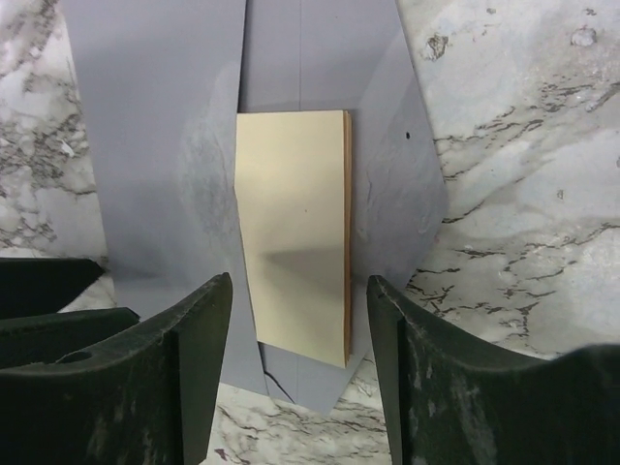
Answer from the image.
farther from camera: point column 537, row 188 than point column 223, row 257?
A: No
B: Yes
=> A
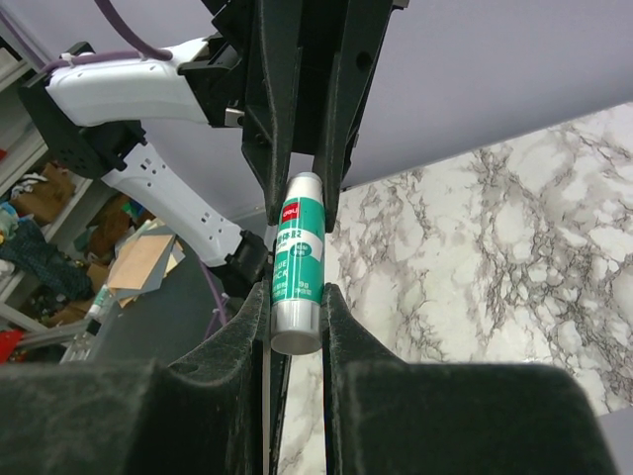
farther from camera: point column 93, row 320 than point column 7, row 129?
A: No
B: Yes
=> A
